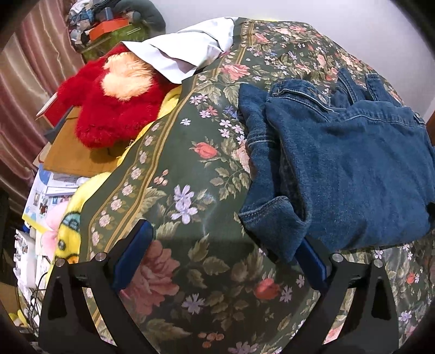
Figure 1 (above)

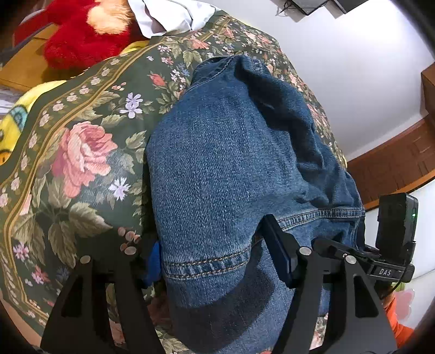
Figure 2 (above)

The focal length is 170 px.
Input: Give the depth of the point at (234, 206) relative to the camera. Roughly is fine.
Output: Somewhere near 0.09 meters.
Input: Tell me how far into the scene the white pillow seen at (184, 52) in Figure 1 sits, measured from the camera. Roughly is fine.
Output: Its depth is about 0.29 meters.
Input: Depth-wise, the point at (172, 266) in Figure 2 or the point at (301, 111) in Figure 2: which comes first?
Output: That would be the point at (172, 266) in Figure 2.
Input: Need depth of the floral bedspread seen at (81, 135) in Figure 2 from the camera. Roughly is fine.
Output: 0.09 meters or so.
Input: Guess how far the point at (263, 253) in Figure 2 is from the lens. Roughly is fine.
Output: I'd say 0.10 meters.
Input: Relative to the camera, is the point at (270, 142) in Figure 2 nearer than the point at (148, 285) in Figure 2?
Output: No.
